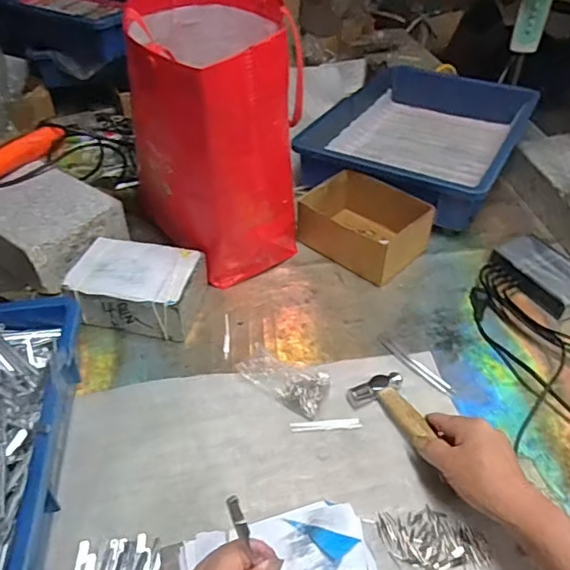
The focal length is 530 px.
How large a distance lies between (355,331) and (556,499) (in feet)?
0.861

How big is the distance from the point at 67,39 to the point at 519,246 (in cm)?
78.8

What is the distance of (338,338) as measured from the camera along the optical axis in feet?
2.029

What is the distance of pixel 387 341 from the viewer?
61.9 centimetres

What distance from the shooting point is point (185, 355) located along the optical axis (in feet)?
1.969

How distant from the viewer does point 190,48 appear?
696mm

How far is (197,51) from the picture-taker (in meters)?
0.707

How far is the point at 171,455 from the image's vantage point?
0.507 m

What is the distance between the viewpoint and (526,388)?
1.868 ft

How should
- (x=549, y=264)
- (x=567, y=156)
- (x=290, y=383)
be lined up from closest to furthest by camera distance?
1. (x=290, y=383)
2. (x=549, y=264)
3. (x=567, y=156)

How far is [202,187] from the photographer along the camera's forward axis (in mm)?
582

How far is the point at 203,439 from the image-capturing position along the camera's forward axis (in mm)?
519

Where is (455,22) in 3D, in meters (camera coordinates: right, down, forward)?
(0.602, -0.925, 1.914)

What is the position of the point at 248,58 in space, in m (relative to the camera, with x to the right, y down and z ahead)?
(-0.035, -0.214, 0.508)

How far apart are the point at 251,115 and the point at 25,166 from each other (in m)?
0.374

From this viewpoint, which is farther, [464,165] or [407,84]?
[407,84]

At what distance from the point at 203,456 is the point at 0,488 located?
0.578 ft

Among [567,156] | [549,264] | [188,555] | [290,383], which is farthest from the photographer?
[567,156]

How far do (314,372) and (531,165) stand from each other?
487 mm

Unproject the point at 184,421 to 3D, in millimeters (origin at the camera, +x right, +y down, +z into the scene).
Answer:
(-103, 139, 531)

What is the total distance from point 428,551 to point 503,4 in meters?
1.869

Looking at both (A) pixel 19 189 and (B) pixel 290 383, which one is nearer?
(B) pixel 290 383

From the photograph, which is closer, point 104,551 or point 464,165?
point 104,551
